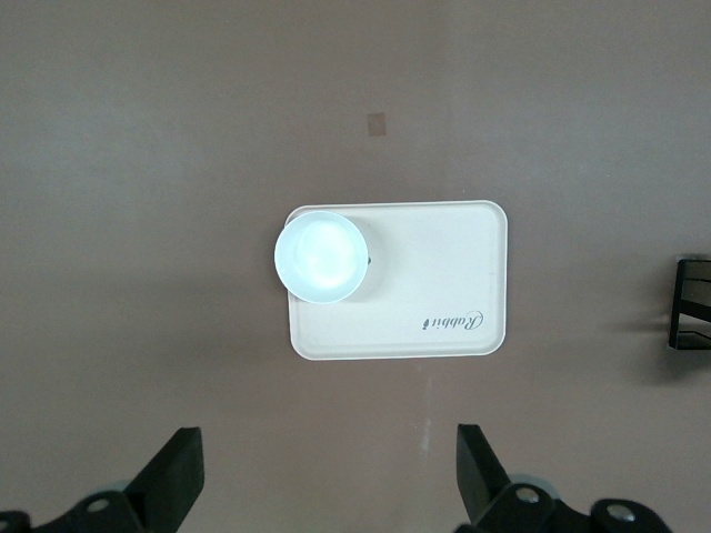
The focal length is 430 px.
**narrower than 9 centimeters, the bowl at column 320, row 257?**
no

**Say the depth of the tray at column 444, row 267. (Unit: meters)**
I'd estimate 0.604 meters.

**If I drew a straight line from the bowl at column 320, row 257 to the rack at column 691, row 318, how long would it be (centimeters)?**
The distance is about 53.6 centimeters.

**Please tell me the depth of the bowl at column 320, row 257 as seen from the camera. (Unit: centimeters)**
It's roughly 58.2 centimeters from the lens.

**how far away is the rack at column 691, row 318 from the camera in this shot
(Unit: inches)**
Its depth is about 24.0 inches.

